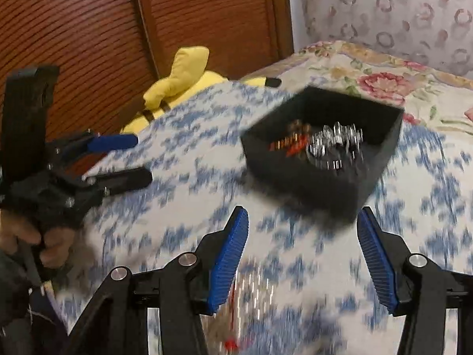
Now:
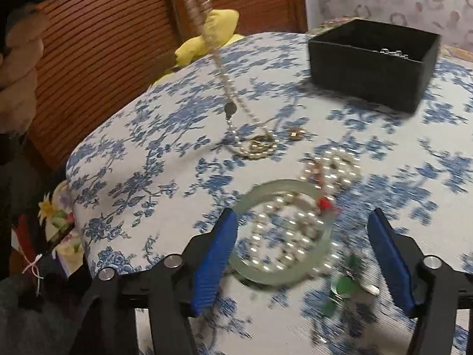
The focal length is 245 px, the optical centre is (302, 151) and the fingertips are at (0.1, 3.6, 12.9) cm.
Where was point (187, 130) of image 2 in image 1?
[134, 222]
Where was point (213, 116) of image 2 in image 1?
[157, 209]
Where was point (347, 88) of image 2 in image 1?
[283, 188]
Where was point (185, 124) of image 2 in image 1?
[133, 214]
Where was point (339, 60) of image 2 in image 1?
[270, 163]
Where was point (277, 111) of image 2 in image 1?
[211, 213]
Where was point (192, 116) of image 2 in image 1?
[139, 204]
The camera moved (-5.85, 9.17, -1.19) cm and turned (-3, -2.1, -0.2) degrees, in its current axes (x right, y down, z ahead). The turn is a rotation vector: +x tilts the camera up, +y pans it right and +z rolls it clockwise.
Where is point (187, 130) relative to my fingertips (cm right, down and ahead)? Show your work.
In image 1: (134, 222)
Lens distortion: too large to triangulate
Depth ≈ 24.6 cm
Right of the camera ≈ -12.6 cm
Down from the camera ≈ -2.4 cm
Offset = (right, down, depth) - fingertips = (-12.6, -2.4, 24.6) - (0.1, 3.6, 12.9) = (-12.7, -6.0, 11.7) cm
Between the fingers? no
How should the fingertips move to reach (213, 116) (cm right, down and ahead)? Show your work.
In image 1: (157, 209)
Lens distortion: too large to triangulate
Depth ≈ 26.0 cm
Right of the camera ≈ -10.0 cm
Down from the camera ≈ -4.0 cm
Offset = (right, down, depth) - fingertips = (-10.0, -4.0, 26.0) - (0.1, 3.6, 12.9) = (-10.1, -7.6, 13.1) cm
Between the fingers? no
